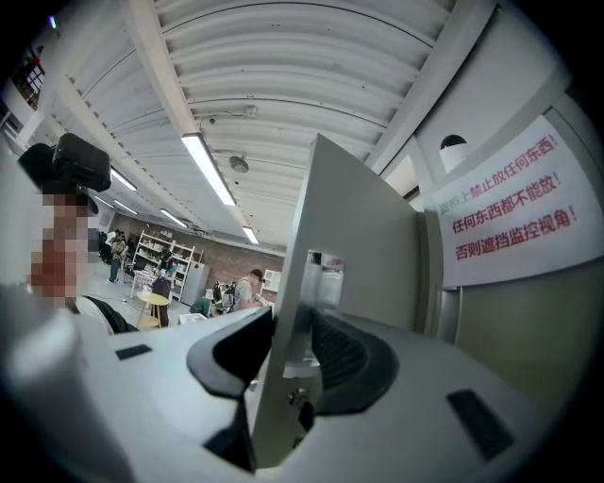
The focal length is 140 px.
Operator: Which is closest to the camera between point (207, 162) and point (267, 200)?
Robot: Point (207, 162).
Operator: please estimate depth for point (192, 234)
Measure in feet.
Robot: Around 15.2ft.
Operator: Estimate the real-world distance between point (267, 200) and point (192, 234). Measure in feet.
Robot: Around 13.4ft.
